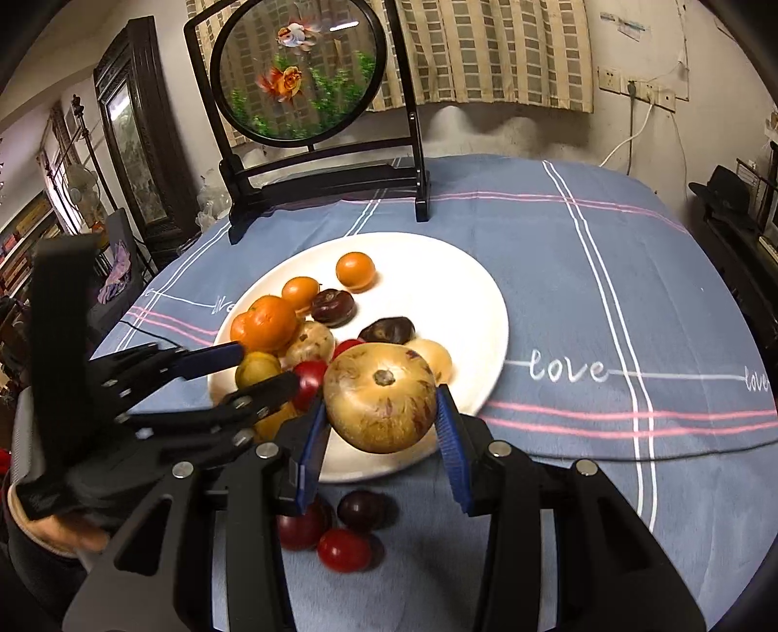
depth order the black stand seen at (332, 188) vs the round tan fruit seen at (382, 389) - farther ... black stand
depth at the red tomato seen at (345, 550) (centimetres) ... 12
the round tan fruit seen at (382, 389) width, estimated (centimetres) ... 4
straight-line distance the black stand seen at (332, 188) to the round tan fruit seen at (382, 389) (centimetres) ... 44
